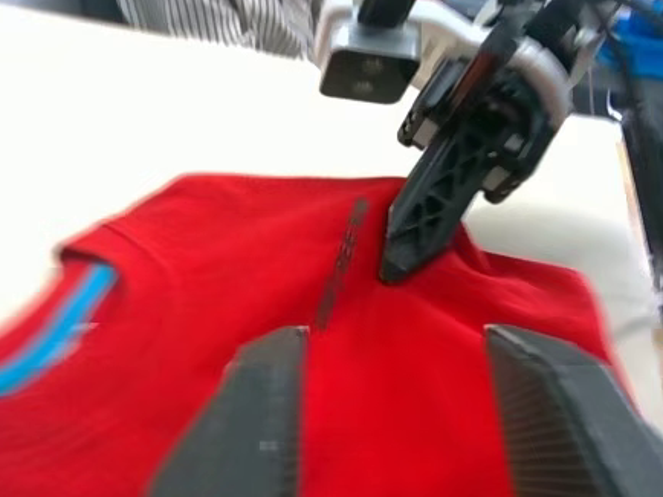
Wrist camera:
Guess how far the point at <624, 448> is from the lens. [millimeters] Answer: 62 mm
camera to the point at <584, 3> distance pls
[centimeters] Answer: 24.4 cm
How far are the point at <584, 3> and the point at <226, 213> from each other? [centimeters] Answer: 18.1 cm
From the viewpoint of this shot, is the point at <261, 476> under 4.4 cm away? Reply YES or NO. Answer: NO
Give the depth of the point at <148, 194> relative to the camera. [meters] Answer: 0.321 m
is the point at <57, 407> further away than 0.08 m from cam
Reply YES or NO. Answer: YES
